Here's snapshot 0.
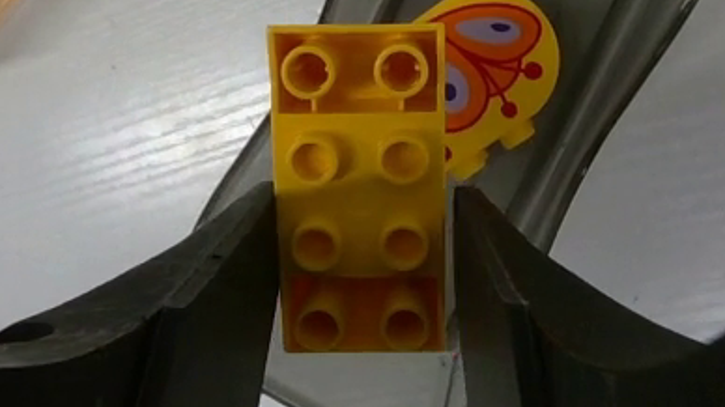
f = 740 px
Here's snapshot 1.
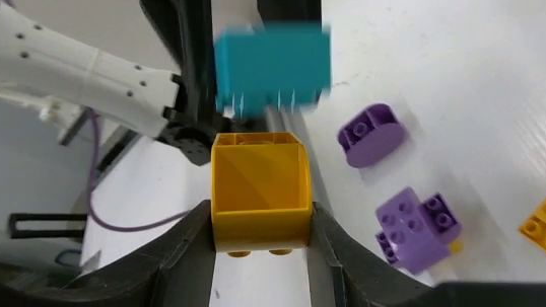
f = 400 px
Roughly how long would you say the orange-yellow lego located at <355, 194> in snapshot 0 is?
6.0 centimetres
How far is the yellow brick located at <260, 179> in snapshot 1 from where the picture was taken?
13.5 centimetres
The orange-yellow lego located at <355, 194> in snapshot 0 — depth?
13.3 centimetres
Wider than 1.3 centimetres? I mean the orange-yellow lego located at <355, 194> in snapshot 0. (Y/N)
Y
